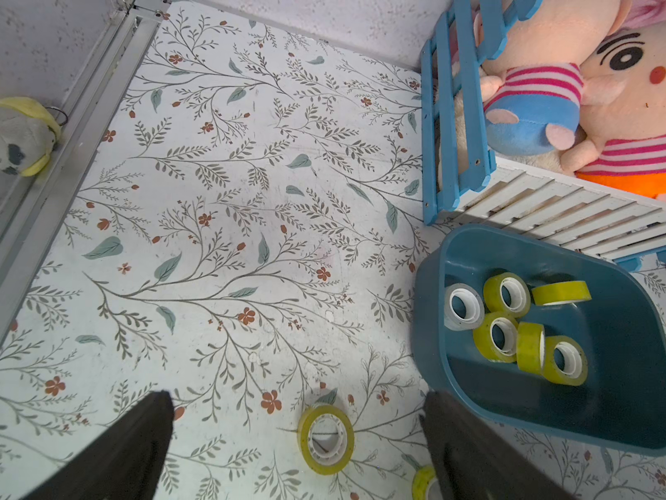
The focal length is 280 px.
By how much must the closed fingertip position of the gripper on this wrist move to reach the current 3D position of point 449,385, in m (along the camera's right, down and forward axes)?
(0.104, 0.054, 0.146)

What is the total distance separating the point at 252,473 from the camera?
229mm

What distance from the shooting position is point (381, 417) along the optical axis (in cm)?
27.4

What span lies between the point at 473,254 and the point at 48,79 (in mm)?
539

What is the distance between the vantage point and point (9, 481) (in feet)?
0.603

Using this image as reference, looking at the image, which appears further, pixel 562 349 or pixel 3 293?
pixel 562 349

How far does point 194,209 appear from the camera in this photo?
0.928ft

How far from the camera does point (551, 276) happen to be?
0.355 m

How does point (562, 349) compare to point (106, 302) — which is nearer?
point (106, 302)

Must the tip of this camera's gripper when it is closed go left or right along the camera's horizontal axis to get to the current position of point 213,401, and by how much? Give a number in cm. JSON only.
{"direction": "left", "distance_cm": 9.5}

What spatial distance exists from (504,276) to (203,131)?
0.383 meters

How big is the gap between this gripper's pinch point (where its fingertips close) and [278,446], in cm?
18.7

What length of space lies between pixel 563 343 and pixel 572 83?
258mm

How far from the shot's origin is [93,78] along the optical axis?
325 millimetres

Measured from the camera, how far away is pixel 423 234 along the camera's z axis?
357 millimetres

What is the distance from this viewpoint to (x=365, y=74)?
41.1 centimetres

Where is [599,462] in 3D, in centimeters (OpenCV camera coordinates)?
(26.8, 20.2, 31.6)

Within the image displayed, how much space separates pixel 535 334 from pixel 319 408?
23.0 cm

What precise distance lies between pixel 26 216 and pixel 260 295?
249 mm

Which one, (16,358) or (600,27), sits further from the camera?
(600,27)

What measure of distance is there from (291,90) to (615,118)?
36.0 cm

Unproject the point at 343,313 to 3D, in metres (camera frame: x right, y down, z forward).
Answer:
(0.009, 0.062, 0.295)

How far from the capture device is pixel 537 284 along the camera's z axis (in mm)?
368

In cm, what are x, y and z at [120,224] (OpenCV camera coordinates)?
(-21.3, -2.4, 25.9)

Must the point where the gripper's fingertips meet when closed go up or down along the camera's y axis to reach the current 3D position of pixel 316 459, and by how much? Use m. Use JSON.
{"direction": "down", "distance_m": 0.117}
